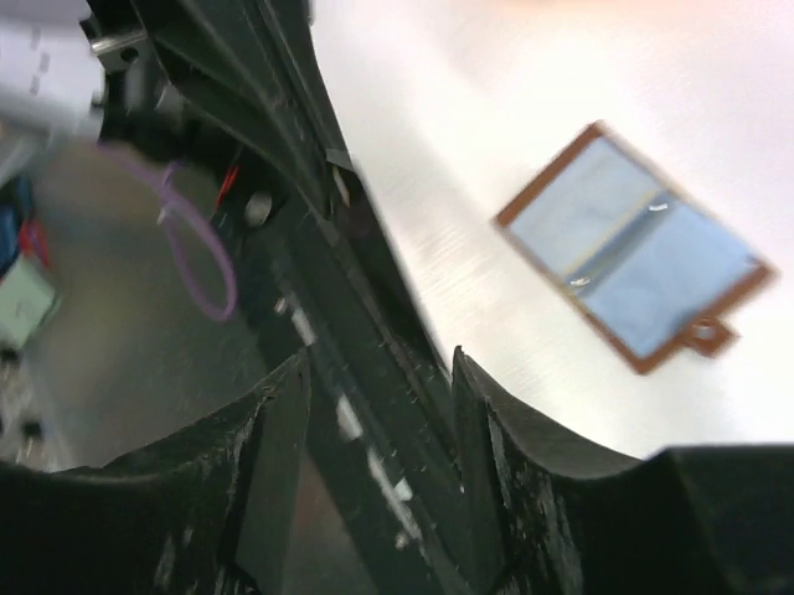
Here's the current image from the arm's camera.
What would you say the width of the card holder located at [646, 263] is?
about 10.2cm

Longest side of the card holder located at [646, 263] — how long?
about 17.2cm

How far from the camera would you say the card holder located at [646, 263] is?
about 32.8cm

